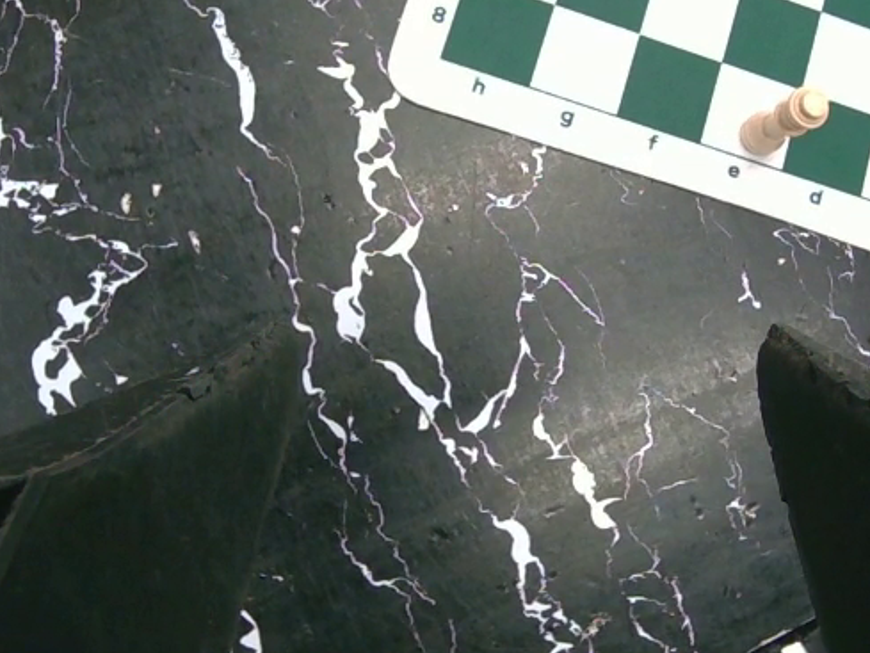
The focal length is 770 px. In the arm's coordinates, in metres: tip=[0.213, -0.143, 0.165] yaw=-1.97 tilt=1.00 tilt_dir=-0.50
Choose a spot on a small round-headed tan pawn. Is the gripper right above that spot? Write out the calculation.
Small round-headed tan pawn: at (799, 112)
Going straight down, the gripper lands at: (469, 334)
Error right in the picture ≈ 0.115 m
Error up in the picture ≈ 0.080 m
Picture right, in the arm's axes = (cos(yaw), sin(yaw)) = (cos(-1.97), sin(-1.97)) = (-0.389, -0.921)
Picture up, in the arm's axes = (-sin(yaw), cos(yaw)) = (0.921, -0.389)
Move = error right × picture right + error up × picture up = 0.115 × (-0.389, -0.921) + 0.080 × (0.921, -0.389) = (0.029, -0.137) m
New position = tip + move = (0.213, -0.143) + (0.029, -0.137) = (0.242, -0.280) m
Length of the move = √(0.029² + (-0.137)²) = 0.140 m
Lined up (within 0.02 m)? 0.140 ≥ 0.02, so no
